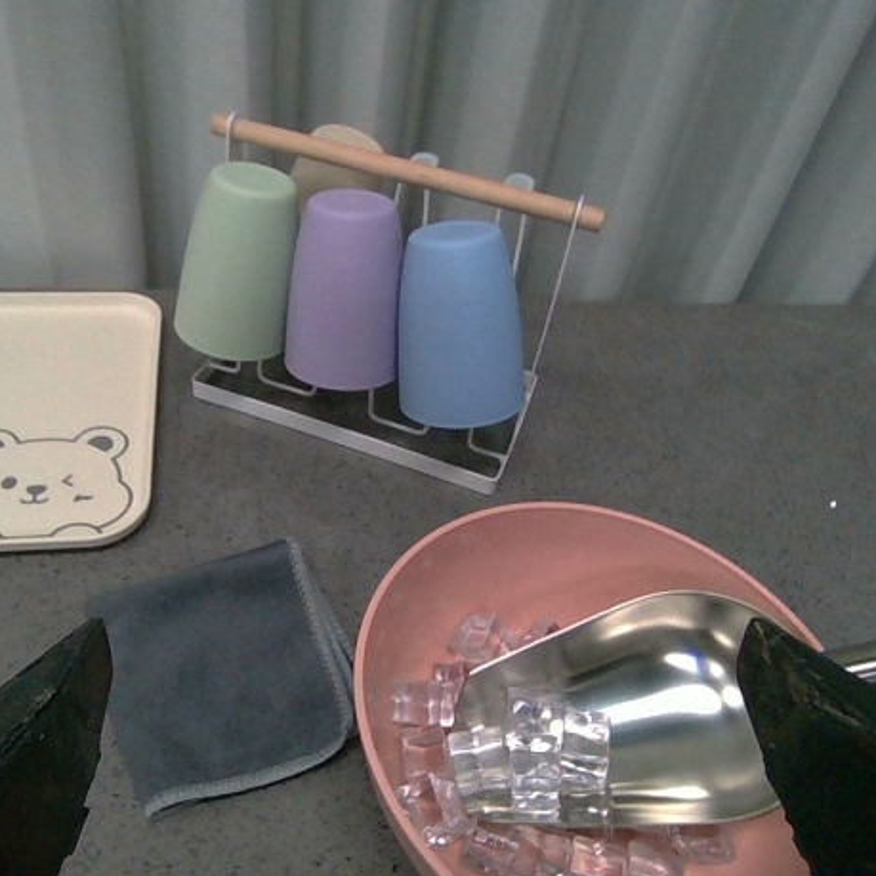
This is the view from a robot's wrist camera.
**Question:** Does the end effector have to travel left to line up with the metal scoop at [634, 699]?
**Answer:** Nope.

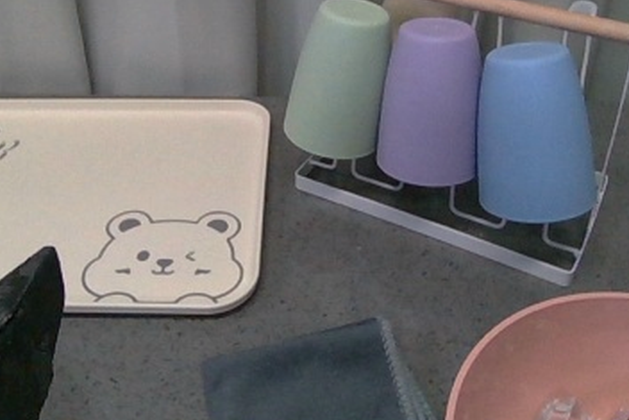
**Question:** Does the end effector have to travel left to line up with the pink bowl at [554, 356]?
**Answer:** Nope.

